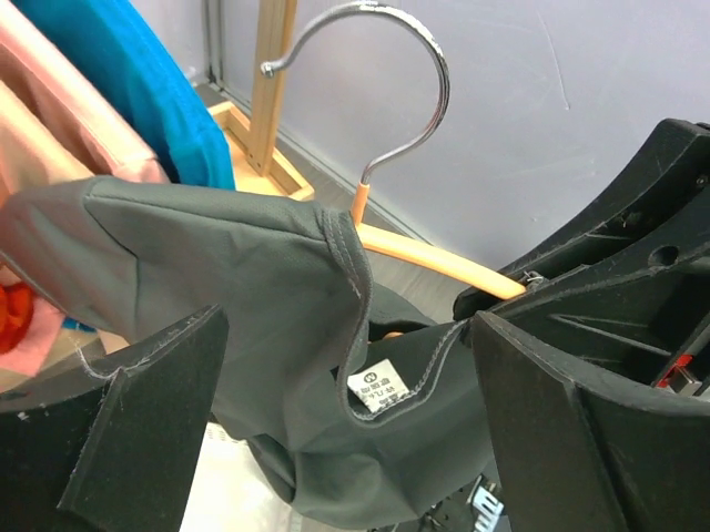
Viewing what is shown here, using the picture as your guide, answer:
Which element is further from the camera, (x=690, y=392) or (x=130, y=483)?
(x=690, y=392)

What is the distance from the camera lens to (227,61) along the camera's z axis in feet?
2.77

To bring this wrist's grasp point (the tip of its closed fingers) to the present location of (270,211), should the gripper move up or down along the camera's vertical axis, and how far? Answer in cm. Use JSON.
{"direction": "up", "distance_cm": 3.9}

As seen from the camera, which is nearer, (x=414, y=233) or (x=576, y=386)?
(x=576, y=386)

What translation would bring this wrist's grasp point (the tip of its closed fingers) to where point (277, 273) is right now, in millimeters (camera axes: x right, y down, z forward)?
(-30, -15, 34)

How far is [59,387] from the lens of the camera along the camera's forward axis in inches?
3.10

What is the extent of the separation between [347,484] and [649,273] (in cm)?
38.9

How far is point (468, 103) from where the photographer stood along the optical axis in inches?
24.00

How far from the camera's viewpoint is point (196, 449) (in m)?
0.12

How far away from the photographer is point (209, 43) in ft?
2.70

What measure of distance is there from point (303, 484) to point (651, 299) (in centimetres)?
39.0

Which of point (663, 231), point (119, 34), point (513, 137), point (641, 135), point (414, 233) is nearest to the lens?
point (663, 231)

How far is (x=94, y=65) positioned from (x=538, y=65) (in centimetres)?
48.6

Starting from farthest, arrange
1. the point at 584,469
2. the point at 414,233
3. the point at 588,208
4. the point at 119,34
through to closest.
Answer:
the point at 414,233, the point at 119,34, the point at 588,208, the point at 584,469

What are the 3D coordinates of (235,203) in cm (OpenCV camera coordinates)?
(-4.7, -2.5, 16.9)

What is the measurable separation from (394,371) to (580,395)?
0.463ft

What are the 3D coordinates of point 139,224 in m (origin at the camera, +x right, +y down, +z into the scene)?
(-0.091, -0.018, 0.182)

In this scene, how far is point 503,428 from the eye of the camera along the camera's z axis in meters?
0.12

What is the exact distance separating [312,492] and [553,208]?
0.50 m

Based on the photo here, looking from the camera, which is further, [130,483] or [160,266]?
[160,266]

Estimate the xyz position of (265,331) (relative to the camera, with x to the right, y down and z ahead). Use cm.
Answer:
(-4.6, 3.3, 22.5)

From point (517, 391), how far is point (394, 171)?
0.69 metres

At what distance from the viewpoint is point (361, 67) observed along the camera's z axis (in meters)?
0.68

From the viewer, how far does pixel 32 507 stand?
64mm

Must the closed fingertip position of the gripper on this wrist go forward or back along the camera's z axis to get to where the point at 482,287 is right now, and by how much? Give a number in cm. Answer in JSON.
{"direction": "forward", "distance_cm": 3.2}

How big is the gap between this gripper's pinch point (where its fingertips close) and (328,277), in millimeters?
35

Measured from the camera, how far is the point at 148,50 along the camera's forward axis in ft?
0.72
